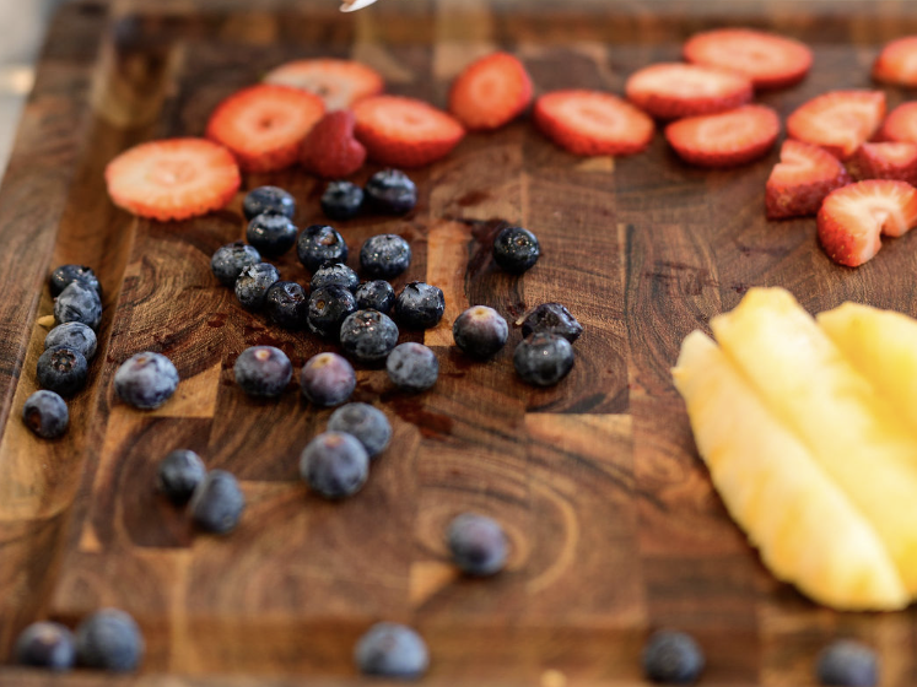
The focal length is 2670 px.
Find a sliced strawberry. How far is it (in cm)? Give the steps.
Position in the image: (173, 177)
Edges: (106, 182), (239, 173)
Apparent size = √((239 − 106)² + (182 − 173)²) = 133 px
Actual size ≈ 3.7 cm
Depth = focal length × actual size ÷ apparent size = 2670 × 3.7 ÷ 133 = 74.3 cm
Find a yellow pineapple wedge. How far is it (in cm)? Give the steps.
Position in the image: (782, 490)
Edges: (680, 355), (874, 609)
Apparent size = √((874 − 680)² + (609 − 355)²) = 320 px
Actual size ≈ 7.1 cm
Depth = focal length × actual size ÷ apparent size = 2670 × 7.1 ÷ 320 = 59.2 cm
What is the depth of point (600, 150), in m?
0.749
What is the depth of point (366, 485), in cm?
62.5
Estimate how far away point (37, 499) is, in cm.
62.8
